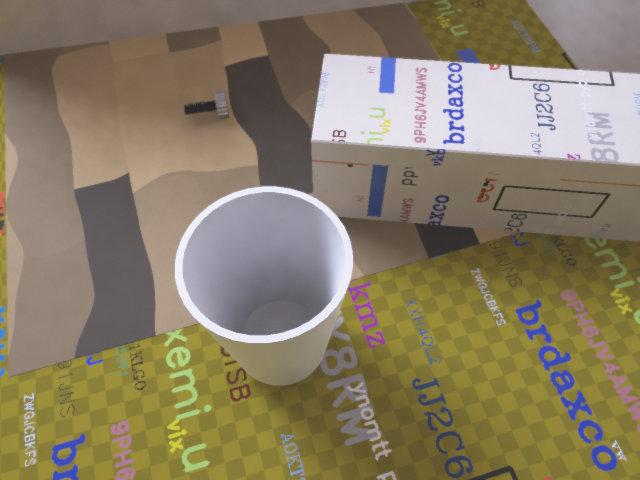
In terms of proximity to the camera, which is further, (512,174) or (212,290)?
(512,174)

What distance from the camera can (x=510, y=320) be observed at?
0.305m

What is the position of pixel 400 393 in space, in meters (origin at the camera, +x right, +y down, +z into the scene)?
(0.042, 0.080, 0.285)

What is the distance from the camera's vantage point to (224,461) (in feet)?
0.882

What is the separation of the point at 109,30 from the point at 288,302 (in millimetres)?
270

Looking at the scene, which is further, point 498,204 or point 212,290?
point 498,204

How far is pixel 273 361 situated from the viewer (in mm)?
231

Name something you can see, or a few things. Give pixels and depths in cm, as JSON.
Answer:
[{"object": "cup", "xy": [266, 279], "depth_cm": 28.9}]

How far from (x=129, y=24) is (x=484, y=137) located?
293mm

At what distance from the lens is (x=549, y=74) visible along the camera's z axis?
0.304 meters

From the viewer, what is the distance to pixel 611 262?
1.060 ft

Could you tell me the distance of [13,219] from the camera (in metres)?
0.343

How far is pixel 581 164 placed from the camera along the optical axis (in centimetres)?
27.5

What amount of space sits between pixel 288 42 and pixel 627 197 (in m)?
0.266

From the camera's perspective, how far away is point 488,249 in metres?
0.329

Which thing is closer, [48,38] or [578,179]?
[578,179]

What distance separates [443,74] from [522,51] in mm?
151

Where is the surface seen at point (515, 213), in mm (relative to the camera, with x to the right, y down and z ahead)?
(114, -15, 317)
